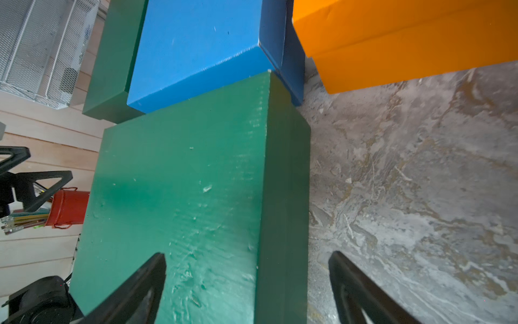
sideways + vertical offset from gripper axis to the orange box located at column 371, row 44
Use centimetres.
right: 9.7 / up: 10.0
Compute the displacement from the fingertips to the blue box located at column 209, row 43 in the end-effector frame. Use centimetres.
left: 4.6 / up: 10.6 / forward: 17.0
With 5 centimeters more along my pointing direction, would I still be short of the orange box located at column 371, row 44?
Yes
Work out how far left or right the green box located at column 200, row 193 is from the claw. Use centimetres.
left: 4.4
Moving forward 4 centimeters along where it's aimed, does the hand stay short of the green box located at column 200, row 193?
Yes
